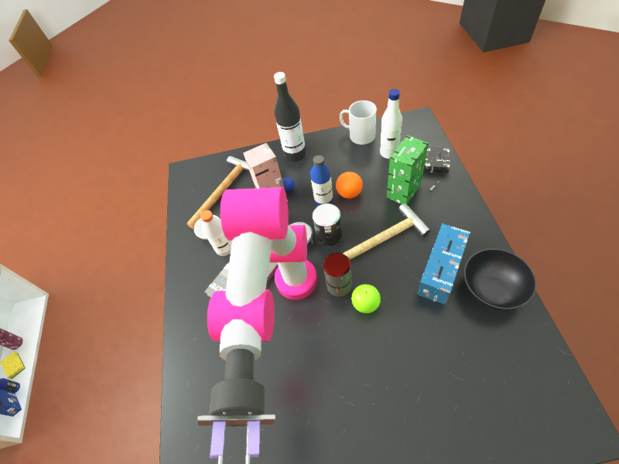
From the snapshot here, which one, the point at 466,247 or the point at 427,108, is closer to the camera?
the point at 466,247

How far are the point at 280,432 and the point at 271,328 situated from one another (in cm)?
32.5

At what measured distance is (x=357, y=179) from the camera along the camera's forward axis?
3.707 feet

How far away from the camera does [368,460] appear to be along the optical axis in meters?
0.795

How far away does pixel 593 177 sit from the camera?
6.475 ft

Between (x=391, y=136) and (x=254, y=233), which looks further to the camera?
(x=391, y=136)

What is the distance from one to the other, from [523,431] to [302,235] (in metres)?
0.611

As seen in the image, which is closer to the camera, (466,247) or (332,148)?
(466,247)

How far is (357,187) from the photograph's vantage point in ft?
3.699

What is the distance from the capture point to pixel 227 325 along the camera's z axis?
61.1cm

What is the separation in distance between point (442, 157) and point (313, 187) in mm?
419

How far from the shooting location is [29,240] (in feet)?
7.121

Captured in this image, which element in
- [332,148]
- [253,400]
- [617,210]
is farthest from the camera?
[617,210]

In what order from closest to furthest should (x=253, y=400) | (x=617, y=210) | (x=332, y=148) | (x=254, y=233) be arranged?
(x=253, y=400), (x=254, y=233), (x=332, y=148), (x=617, y=210)

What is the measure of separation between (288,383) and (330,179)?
0.553 metres

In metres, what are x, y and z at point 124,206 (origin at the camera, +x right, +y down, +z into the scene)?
(-1.073, -0.151, 2.235)

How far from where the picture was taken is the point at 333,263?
921mm

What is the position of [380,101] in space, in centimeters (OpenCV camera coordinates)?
(45.8, -84.3, 248.6)

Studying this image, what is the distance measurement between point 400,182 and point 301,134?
358mm

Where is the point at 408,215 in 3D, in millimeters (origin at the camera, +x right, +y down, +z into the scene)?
(280, -47, 1093)

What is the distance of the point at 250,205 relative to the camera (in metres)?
0.590

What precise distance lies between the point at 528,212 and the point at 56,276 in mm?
2433

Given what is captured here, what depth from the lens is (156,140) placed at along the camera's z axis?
99.48 inches
